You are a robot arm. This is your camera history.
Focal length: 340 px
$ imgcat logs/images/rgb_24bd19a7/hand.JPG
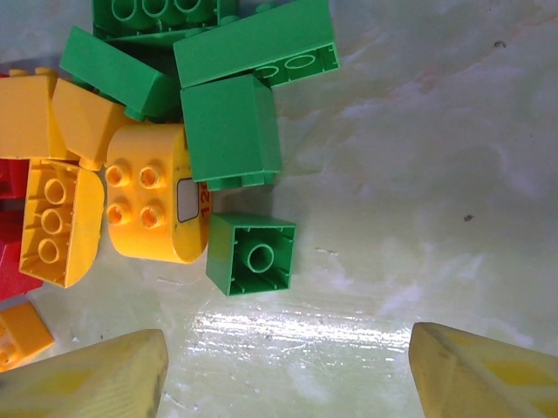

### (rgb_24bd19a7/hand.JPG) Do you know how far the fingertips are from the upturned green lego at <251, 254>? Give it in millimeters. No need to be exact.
68 mm.

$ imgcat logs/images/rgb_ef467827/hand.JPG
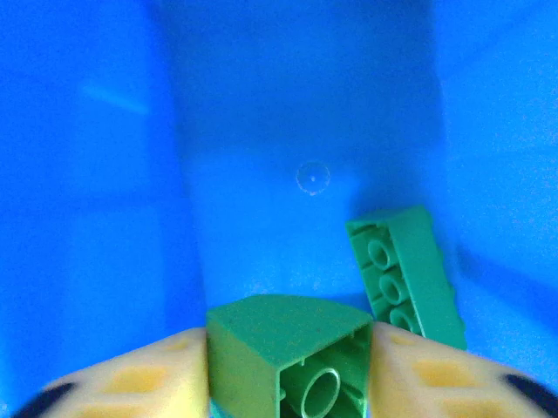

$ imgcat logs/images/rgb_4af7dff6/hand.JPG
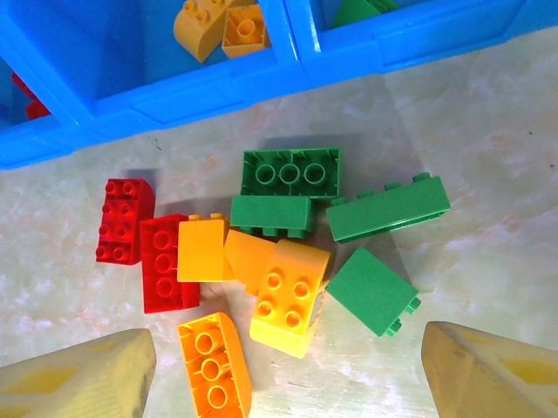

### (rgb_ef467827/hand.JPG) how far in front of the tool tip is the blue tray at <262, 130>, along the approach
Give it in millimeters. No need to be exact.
97 mm.

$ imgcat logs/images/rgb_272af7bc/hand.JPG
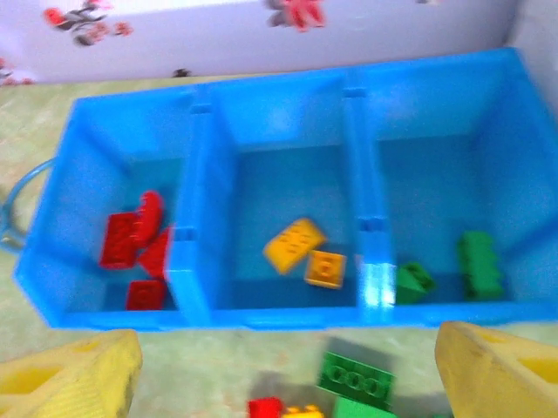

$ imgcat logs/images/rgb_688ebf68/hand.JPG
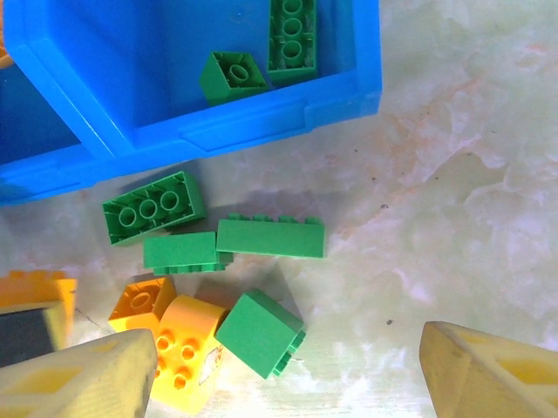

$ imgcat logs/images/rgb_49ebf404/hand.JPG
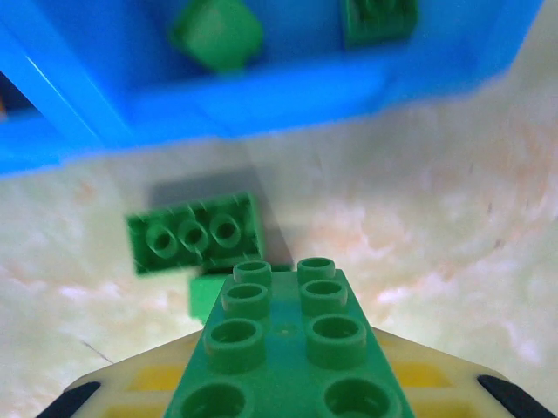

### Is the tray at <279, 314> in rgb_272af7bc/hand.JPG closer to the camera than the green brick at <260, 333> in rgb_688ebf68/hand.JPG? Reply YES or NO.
NO.

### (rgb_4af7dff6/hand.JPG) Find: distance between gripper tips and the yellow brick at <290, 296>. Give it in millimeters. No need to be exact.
92 mm.

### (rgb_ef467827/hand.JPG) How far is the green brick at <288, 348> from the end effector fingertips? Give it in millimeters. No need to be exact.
20 mm.

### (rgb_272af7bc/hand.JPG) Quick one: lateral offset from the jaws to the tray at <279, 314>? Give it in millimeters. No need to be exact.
4 mm left.

